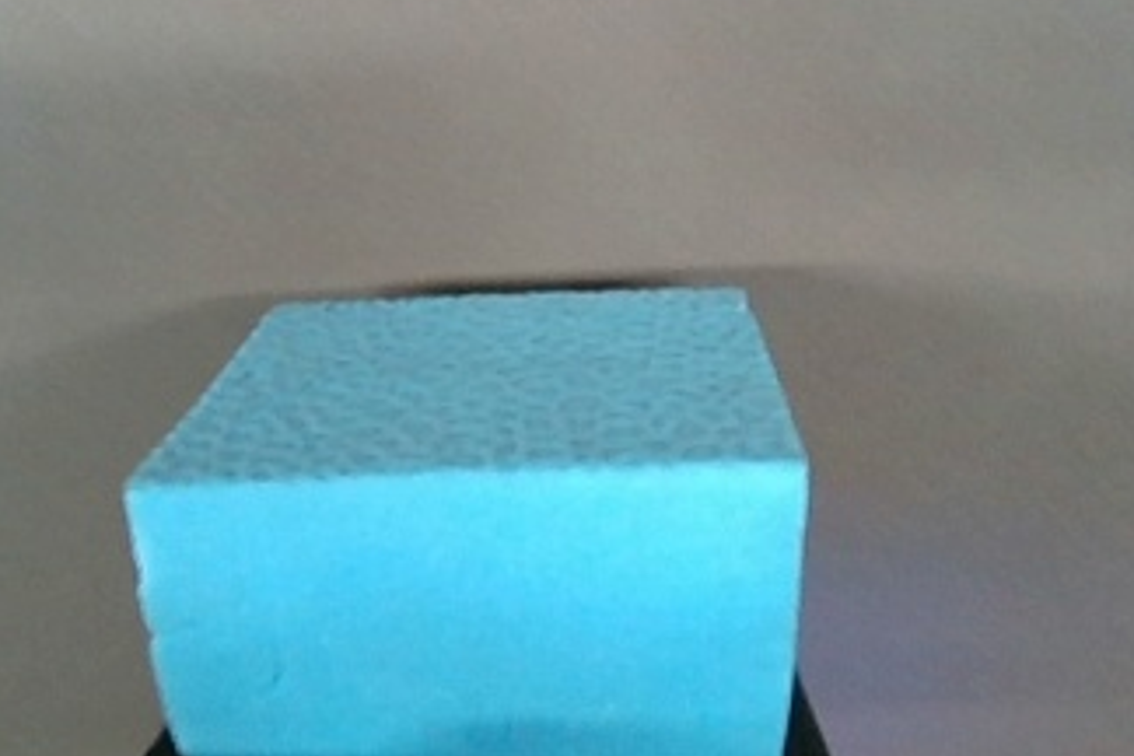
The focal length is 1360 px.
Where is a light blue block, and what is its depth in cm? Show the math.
Location: (467, 547)
Endpoints: (163, 685), (793, 670)
Apparent size = sqrt((793 - 163)^2 + (685 - 670)^2) = 630 px
True size: about 5.8 cm
Depth = focal length * true size / apparent size = 1360 * 5.8 / 630 = 12.5 cm
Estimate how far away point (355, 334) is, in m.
0.160
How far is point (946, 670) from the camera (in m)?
0.203
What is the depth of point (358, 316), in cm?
16.6
